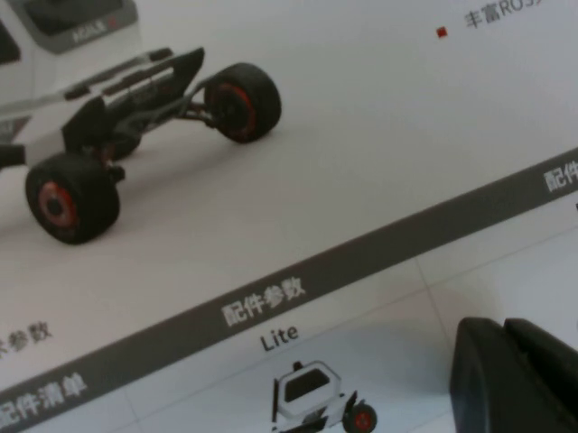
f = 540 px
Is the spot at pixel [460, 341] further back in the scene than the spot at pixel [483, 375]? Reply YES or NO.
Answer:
YES
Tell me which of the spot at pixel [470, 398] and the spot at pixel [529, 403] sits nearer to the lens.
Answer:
the spot at pixel [529, 403]
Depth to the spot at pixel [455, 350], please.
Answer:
about 0.118 m
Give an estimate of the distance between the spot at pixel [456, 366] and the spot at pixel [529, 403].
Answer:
about 0.038 m
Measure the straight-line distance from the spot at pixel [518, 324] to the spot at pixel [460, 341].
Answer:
about 0.012 m
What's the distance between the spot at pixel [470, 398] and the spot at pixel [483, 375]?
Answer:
about 0.014 m
